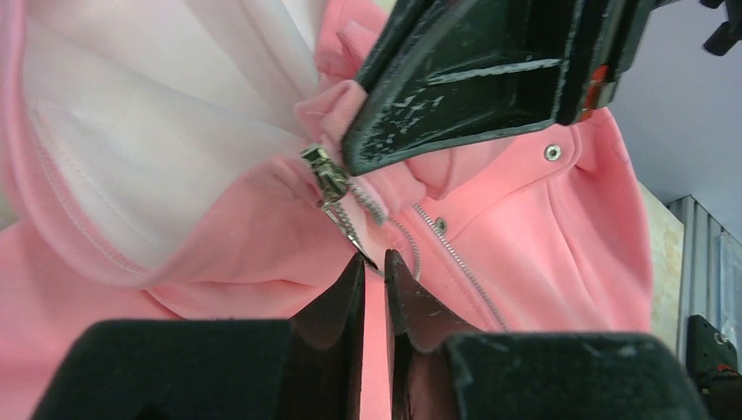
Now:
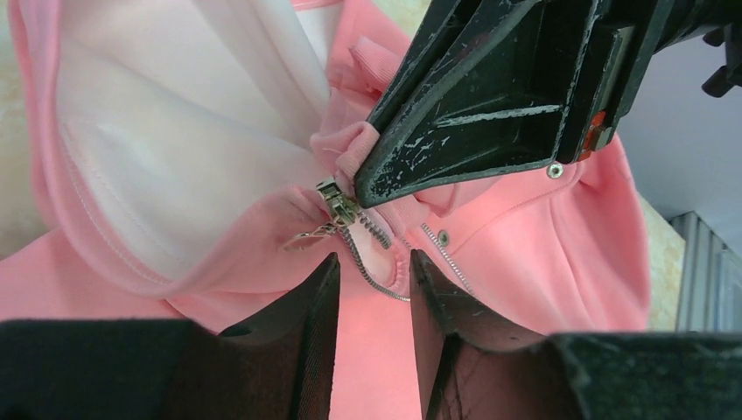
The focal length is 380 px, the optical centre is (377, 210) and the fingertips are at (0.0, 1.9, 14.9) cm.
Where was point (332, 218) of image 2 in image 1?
[320, 191]
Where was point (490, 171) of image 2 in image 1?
[487, 135]
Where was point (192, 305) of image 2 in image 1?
[175, 297]
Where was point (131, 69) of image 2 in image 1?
[108, 57]
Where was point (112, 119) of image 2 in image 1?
[87, 105]
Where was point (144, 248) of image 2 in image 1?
[122, 236]
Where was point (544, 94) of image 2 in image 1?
[541, 50]
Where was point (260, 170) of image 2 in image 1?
[245, 154]
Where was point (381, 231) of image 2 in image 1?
[373, 203]
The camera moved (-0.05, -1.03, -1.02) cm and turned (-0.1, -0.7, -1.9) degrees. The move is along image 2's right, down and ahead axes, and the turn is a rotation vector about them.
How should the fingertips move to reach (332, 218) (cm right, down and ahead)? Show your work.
In image 1: (320, 191)
Lens distortion: small
With the camera's turn undone = (320, 191) rotated by (0.1, 0.7, 1.9) degrees = (325, 189)
Disparity in y = 189 - 218 = -29 px
Pixels from centre = 189 - 210 = -21 px
Depth = (focal length × move down - pixels from centre × move ahead) / disparity = (380 × (-1.03) - (-21) × (-1.02)) / (-29) = (-391.4 - 21.42) / (-29) = -412.82 / (-29) = 14.2 cm
Right of the camera = (x - centre x) × depth / focal length = (332 - 377) × 14.2 / 380 = -1.7 cm
Down from the camera = (y - centre y) × depth / focal length = (218 - 210) × 14.2 / 380 = 0.3 cm
From the fingertips = (right, down, depth) - fingertips = (-1.7, 0.3, 14.2) - (0.0, 1.9, 14.9) = (-1.7, -1.6, -0.7) cm
If I closed now, would that point be between the fingertips? maybe
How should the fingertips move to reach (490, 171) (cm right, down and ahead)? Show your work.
In image 1: (487, 135)
Lens distortion: small
With the camera's turn undone = (487, 135) rotated by (0.1, 0.7, 1.9) degrees = (495, 138)
Disparity in y = 138 - 171 = -33 px
Pixels from centre = 138 - 210 = -72 px
Depth = (focal length × move down - pixels from centre × move ahead) / disparity = (380 × (-1.03) - (-72) × (-1.02)) / (-33) = (-391.4 - 73.44) / (-33) = -464.84 / (-33) = 14.1 cm
Right of the camera = (x - centre x) × depth / focal length = (490 - 377) × 14.1 / 380 = 4.2 cm
Down from the camera = (y - centre y) × depth / focal length = (171 - 210) × 14.1 / 380 = -1.4 cm
From the fingertips = (right, down, depth) - fingertips = (4.2, -1.4, 14.1) - (0.0, 1.9, 14.9) = (4.2, -3.3, -0.8) cm
If I closed now, would that point be between the fingertips? no
